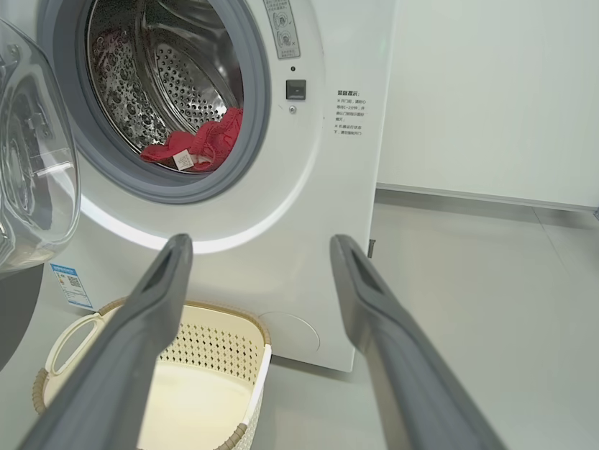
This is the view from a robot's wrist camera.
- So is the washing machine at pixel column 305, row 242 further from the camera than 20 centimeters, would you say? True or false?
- True.
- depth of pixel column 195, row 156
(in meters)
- 0.512 meters.
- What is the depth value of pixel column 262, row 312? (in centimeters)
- 53.4 centimeters.
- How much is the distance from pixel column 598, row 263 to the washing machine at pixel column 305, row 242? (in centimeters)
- 78.7 centimeters.
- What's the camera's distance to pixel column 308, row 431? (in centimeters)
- 51.5 centimeters.
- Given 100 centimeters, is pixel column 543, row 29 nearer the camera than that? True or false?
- True.
